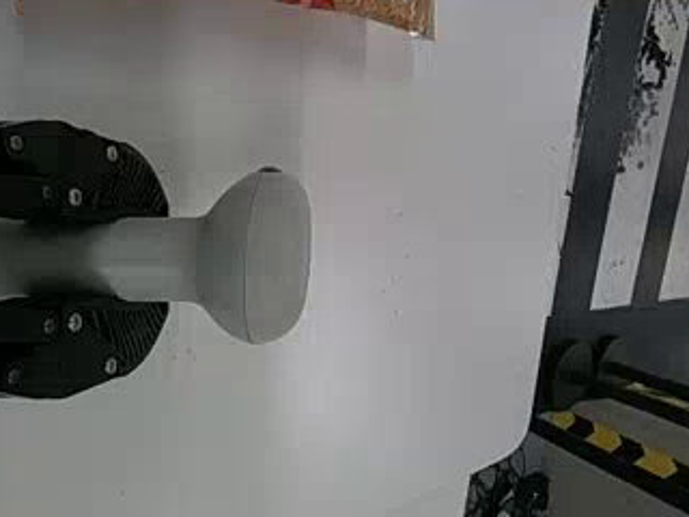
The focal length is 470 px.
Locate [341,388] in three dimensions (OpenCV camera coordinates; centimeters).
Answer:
(-0.3, 9.7, 35.0)

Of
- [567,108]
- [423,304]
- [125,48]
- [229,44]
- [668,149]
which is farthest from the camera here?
[668,149]

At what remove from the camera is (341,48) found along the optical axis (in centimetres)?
29.6

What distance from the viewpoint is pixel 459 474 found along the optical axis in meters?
0.46

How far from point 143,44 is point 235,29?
53 millimetres

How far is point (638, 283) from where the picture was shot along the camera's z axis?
2.43 metres

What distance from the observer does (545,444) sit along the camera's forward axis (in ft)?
7.06

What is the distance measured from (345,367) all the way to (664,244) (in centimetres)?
274.3

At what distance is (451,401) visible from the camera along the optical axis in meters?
0.43

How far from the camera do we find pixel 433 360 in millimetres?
407

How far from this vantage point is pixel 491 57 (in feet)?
1.25

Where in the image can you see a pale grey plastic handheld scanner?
[259,259]

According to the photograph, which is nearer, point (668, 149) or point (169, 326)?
point (169, 326)

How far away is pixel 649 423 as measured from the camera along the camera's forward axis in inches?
81.47

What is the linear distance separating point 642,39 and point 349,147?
226.0cm

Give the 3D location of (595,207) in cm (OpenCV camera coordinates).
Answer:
(105.7, -21.5, 204.1)

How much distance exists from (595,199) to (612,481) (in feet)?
3.80

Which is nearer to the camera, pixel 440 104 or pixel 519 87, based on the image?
pixel 440 104

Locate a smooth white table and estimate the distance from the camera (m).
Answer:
(423, 216), 0.366 m
